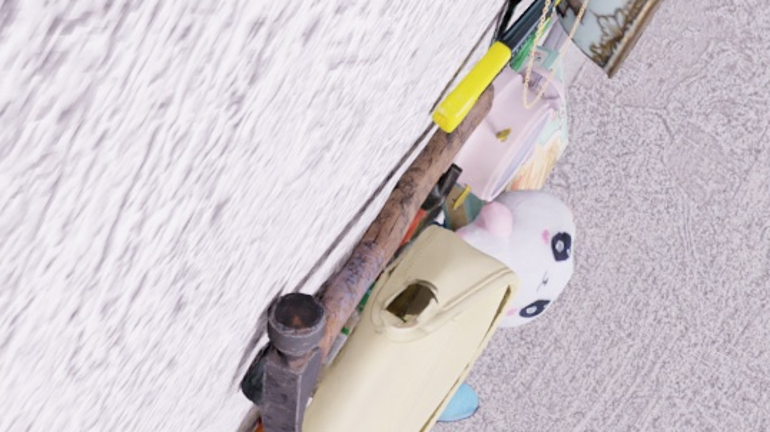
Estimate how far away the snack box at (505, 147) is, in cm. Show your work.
Edge pixels: (550, 48), (456, 226)
Actual size ≈ 20.2 cm
Apparent size = √((550 - 456)² + (226 - 48)²) = 201 px
Focal length ≈ 1310 px
Depth = focal length × actual size / apparent size = 1310 × 20.2 / 201 = 131.7 cm
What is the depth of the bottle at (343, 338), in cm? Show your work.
Edge pixels: (372, 283), (317, 385)
Actual size ≈ 9.9 cm
Apparent size = √((372 - 317)² + (385 - 283)²) = 116 px
Depth = focal length × actual size / apparent size = 1310 × 9.9 / 116 = 111.8 cm
